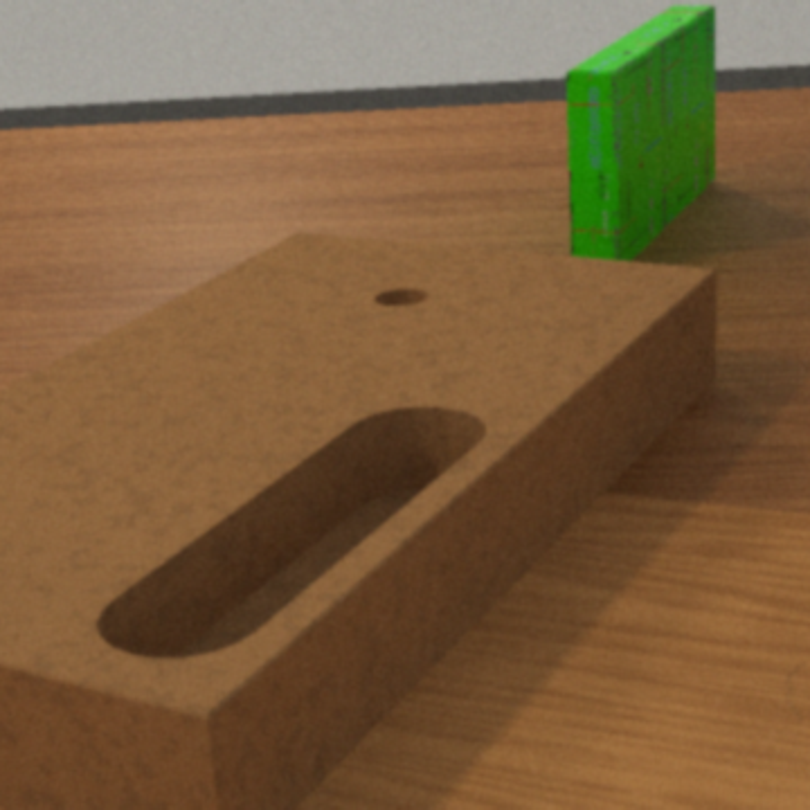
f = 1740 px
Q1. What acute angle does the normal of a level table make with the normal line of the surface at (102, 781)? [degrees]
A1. 90

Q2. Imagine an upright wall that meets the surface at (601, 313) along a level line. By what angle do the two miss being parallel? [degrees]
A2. 90

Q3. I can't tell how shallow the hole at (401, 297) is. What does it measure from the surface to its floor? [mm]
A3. 4

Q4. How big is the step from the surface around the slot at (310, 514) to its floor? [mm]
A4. 18

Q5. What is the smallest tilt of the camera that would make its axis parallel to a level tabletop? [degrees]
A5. 22

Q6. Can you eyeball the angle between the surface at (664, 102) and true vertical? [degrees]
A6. 0

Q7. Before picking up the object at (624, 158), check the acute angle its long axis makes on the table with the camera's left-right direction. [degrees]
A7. 66

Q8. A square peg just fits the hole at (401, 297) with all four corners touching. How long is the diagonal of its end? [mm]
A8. 13

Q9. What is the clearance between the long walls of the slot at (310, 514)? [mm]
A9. 28

